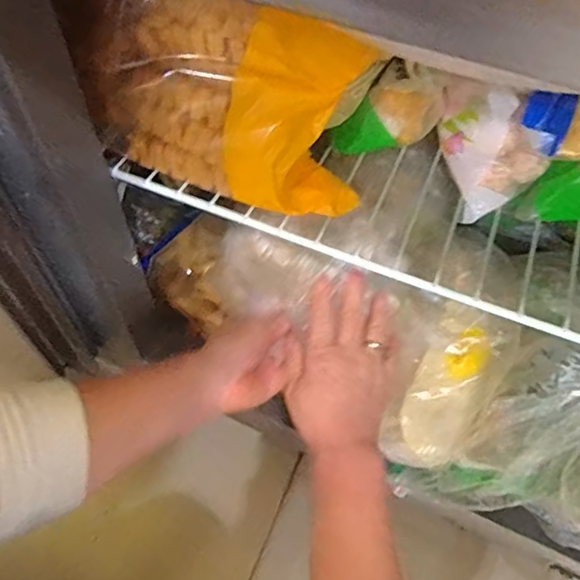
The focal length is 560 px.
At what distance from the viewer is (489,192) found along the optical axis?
0.453 meters

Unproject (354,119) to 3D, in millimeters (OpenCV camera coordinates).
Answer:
(54, -146, 471)

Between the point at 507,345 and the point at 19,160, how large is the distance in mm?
421

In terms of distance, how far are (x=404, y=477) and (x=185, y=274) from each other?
31.1 centimetres

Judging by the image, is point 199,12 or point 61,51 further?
point 199,12

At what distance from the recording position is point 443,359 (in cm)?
52.3

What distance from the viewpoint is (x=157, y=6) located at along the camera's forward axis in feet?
1.266

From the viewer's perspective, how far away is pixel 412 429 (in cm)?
51.0

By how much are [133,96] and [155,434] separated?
0.259 m

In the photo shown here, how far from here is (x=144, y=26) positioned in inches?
15.56

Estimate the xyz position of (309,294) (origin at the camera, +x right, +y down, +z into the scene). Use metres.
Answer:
(0.017, 0.003, 0.492)

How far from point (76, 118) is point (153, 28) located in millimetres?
90

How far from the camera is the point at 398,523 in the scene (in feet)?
2.387

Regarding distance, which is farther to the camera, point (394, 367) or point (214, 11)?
point (394, 367)

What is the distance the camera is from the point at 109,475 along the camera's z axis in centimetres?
38.2

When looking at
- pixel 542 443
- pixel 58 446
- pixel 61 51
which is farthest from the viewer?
pixel 542 443

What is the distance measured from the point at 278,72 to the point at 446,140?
0.161 metres

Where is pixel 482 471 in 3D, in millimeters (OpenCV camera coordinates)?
(166, 156, 500)

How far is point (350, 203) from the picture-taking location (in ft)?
1.479

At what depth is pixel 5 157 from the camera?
364mm

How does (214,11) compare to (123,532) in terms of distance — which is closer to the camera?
(214,11)

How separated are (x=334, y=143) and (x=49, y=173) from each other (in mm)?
237

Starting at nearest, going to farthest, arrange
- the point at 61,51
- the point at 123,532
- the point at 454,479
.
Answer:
the point at 61,51 < the point at 454,479 < the point at 123,532
